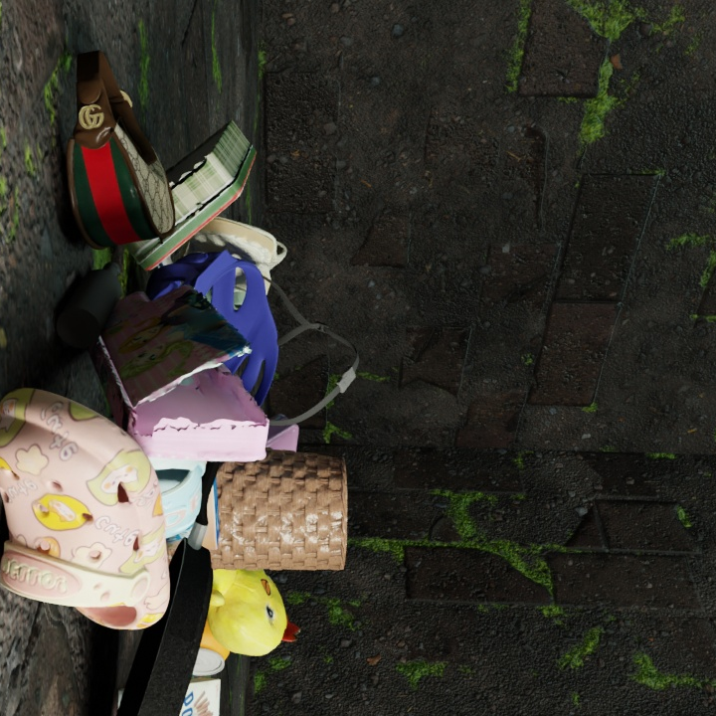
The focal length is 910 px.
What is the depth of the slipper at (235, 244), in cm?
95.3
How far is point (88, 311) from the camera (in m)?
0.644
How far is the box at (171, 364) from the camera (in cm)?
60.2
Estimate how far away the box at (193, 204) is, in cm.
84.1
